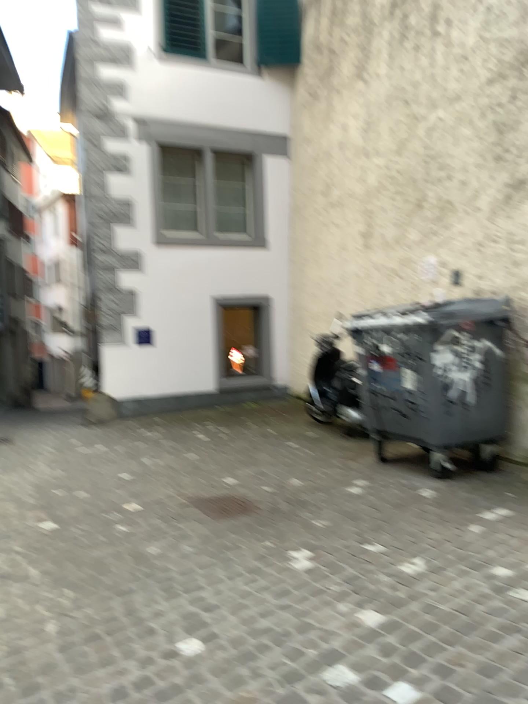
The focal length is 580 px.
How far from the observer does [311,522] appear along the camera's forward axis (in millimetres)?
3750

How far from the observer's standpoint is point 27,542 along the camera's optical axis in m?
3.72

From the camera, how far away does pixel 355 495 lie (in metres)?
4.24

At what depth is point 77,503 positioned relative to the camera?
4.36 meters

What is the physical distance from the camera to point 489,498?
154 inches

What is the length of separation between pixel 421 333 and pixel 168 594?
258 centimetres

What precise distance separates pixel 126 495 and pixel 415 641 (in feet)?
9.24

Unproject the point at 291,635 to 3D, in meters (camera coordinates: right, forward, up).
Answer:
(0.12, 2.40, -1.20)

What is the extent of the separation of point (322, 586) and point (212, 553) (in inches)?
31.6

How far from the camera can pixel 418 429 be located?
14.8 feet

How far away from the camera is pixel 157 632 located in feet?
8.51

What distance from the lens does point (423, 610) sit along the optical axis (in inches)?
98.7

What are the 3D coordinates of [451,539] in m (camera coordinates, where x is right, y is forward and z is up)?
(1.05, 3.25, -1.09)

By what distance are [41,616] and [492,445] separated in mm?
3210

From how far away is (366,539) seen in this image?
336 cm

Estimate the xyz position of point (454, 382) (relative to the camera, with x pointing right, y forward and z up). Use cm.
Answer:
(140, 428, -28)

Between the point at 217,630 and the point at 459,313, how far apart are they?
285 centimetres
